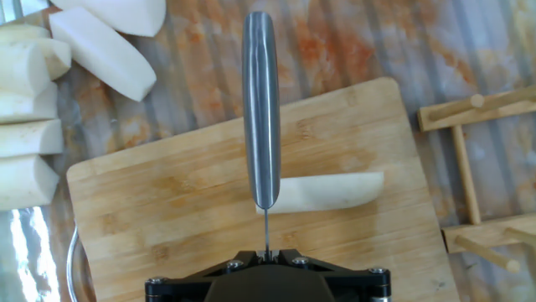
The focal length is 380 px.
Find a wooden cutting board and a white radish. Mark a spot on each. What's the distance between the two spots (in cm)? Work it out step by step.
Wooden cutting board: at (167, 209), depth: about 37.2 cm
White radish: at (322, 192), depth: about 33.5 cm
Offset in the image plane: about 14.9 cm
Depth offset = 37.2 - 33.5 = 3.7 cm
Distance = sqrt(offset in the image plane^2 + depth offset^2) = sqrt(14.9^2 + 3.7^2) = 15.4 cm
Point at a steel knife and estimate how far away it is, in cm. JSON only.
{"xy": [260, 109], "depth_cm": 16.0}
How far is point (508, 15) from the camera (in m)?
0.357
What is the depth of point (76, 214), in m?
0.383
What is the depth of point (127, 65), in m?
0.375
